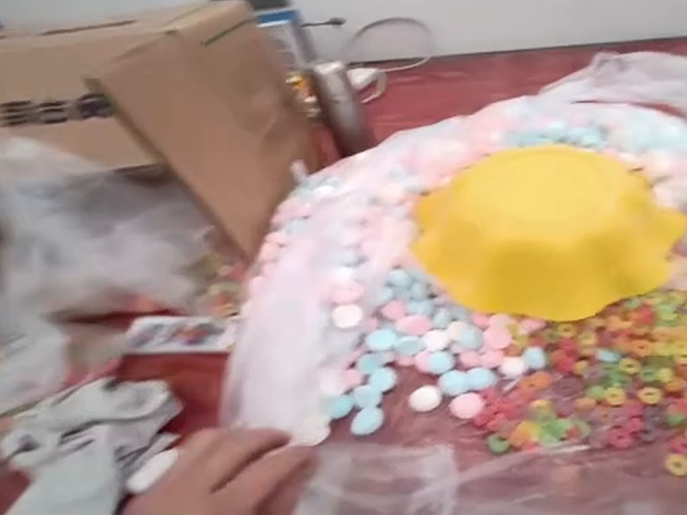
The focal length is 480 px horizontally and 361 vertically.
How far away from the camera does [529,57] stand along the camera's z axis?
1.06 meters

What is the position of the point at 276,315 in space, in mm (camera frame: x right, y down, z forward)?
(-53, 65, 445)

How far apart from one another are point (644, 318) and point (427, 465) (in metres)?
0.23

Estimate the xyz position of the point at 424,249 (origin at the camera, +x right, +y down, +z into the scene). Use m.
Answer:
(0.073, -0.010, 0.429)

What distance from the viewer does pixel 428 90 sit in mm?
970

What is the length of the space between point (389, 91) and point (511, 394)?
0.84 metres

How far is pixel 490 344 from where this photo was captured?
410 millimetres

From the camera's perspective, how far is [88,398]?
1.560ft

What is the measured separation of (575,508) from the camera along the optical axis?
0.979ft

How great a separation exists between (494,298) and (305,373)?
172mm

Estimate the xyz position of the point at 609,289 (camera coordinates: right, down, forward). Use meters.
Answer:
(0.220, 0.036, 0.364)

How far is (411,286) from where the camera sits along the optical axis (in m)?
0.46

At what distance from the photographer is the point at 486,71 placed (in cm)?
100.1

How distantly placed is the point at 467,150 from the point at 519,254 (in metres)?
0.20

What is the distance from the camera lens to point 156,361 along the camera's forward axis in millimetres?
564

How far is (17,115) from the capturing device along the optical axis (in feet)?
1.66
